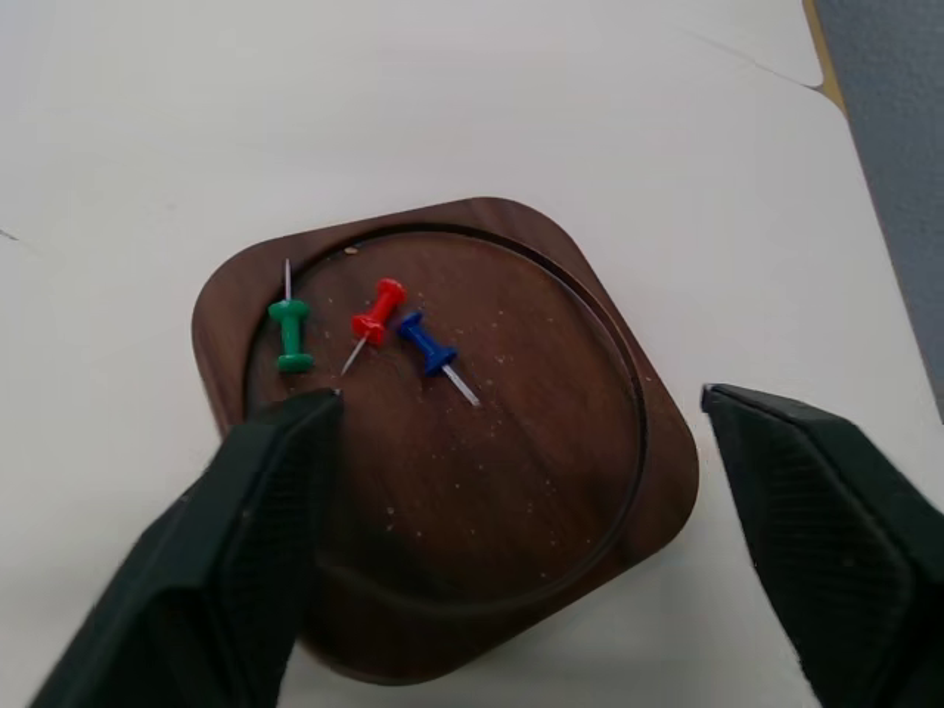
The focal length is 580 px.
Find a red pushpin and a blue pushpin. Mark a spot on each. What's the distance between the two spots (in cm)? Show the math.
Red pushpin: at (369, 325), depth ~ 12.2 cm
Blue pushpin: at (437, 354), depth ~ 12.6 cm
Offset in the image plane ~ 1.5 cm
Depth offset = 12.6 - 12.2 = 0.4 cm
Straight-line distance = sqrt(offset in the image plane**2 + depth offset**2) = sqrt(1.5**2 + 0.4**2) = 1.6 cm
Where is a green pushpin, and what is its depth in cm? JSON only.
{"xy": [289, 310], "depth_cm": 11.9}
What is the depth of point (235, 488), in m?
0.07
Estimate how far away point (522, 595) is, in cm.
11.0
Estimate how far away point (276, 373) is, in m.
0.12
